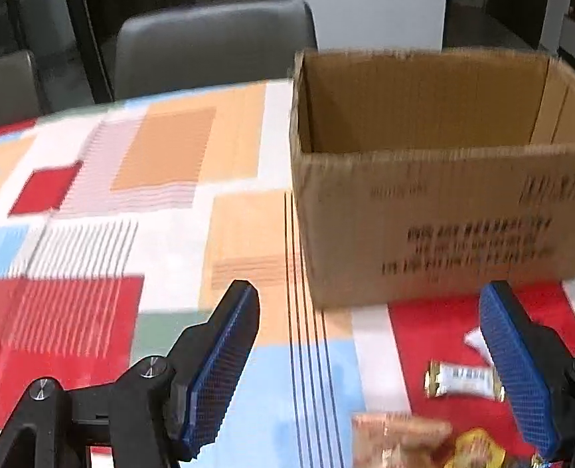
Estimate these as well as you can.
**Question:** Give me the range from the camera to the point at (369, 147). Reply in plain English.
**Answer:** Measured from the camera, the point at (369, 147) is 366 mm away.

**Question:** What's the range from the camera to the point at (473, 44)? Reply in plain English.
**Answer:** The z-distance from the camera to the point at (473, 44) is 2317 mm.

**Question:** Between the point at (164, 249) and the point at (478, 191), which is nearer the lens? Reply in plain English.
**Answer:** Of the point at (164, 249) and the point at (478, 191), the one nearer the lens is the point at (478, 191).

**Question:** How far back from the lens is the point at (376, 246)? Reply in plain English.
**Answer:** Relative to the camera, the point at (376, 246) sits at a depth of 256 mm.

**Question:** Is the point at (506, 257) farther from the camera than the point at (276, 69)? Yes or no?
**Answer:** No

